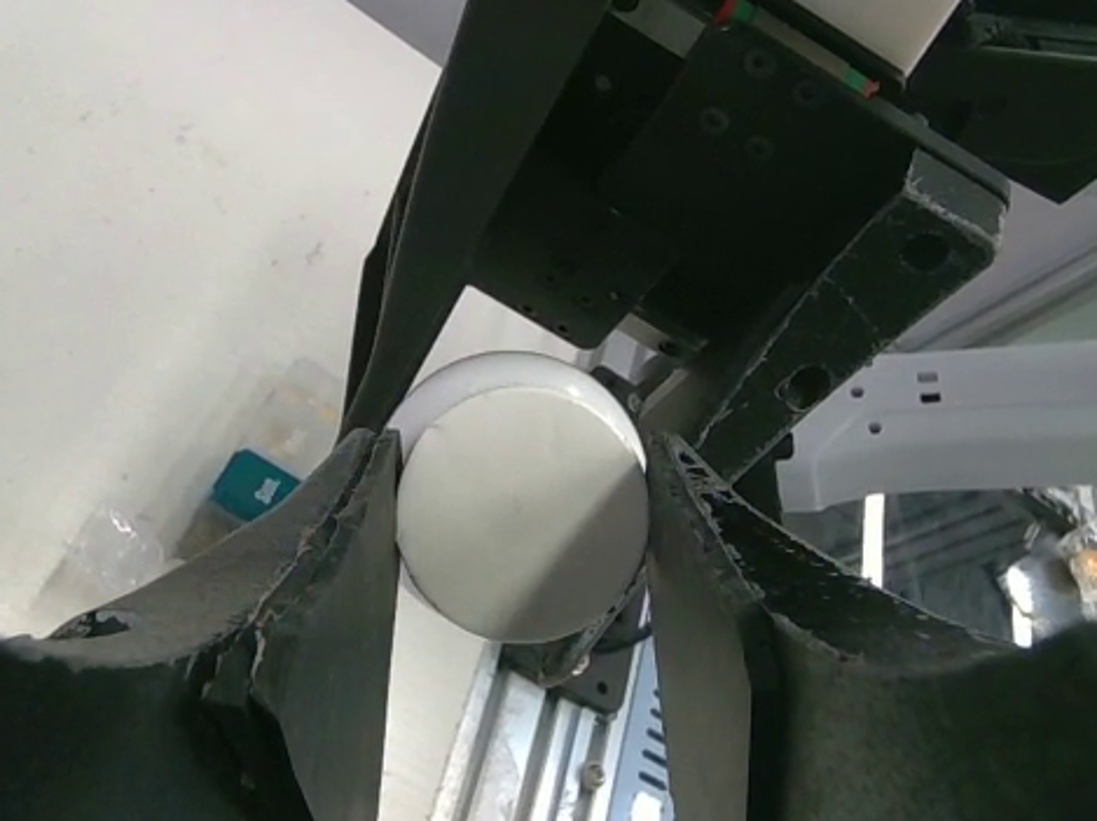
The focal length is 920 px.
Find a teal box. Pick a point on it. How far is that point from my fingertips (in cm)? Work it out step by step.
Where the fingertips would meet: at (527, 452), depth ~ 14.9 cm
Teal box: at (253, 480), depth ~ 39.7 cm
Forward = object depth - fingertip depth = 39.7 - 14.9 = 24.8 cm
Right of the fingertips ~ -11.9 cm
Down from the fingertips ~ 4.2 cm
Distance = sqrt(forward**2 + right**2 + down**2) = sqrt(24.8**2 + (-11.9)**2 + 4.2**2) = 27.8 cm
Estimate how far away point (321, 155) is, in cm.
53.4
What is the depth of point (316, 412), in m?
0.437
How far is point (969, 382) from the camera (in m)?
0.382
